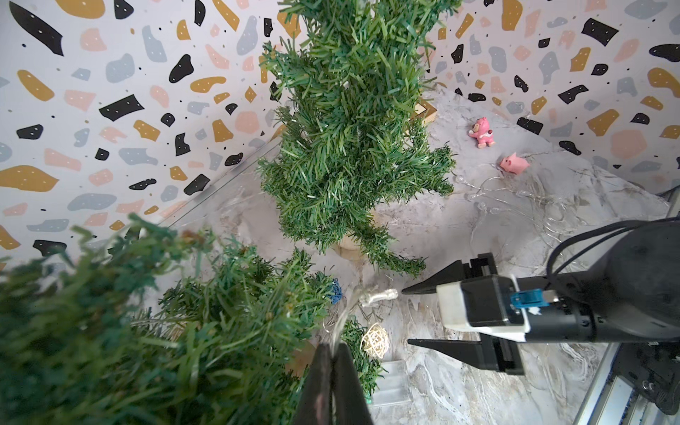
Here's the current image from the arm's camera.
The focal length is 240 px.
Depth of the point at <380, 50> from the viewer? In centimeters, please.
I'd estimate 16 cm.

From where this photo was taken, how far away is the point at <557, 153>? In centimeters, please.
About 54 cm.

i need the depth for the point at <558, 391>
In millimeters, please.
Depth: 353 mm.

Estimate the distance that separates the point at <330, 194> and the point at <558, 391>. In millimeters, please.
I'd say 440 mm.

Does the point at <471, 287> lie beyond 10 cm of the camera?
Yes

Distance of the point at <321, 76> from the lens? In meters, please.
Depth: 0.19 m.

